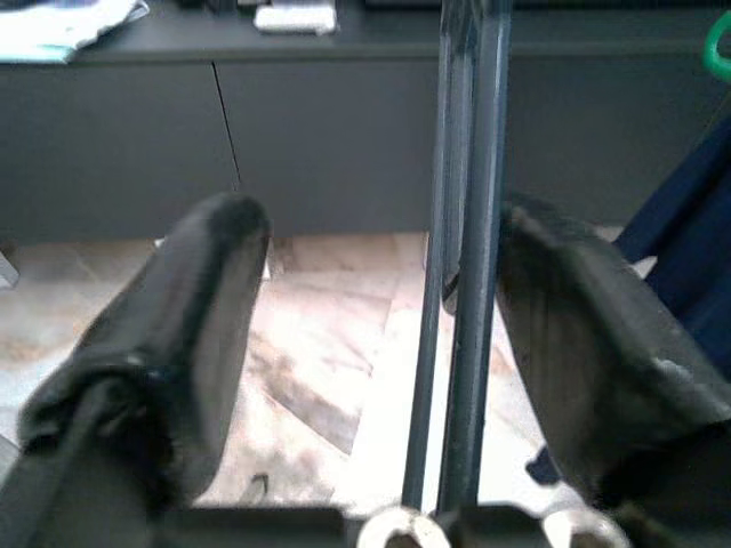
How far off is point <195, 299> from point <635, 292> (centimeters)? Around 5.8 centimeters
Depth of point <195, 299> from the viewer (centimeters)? Around 6.1 centimeters
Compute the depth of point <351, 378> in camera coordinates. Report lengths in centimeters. Around 93.5 centimeters
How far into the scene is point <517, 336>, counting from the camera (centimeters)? Around 7.9 centimeters
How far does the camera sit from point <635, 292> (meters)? Around 0.061 meters
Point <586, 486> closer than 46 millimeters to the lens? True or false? False
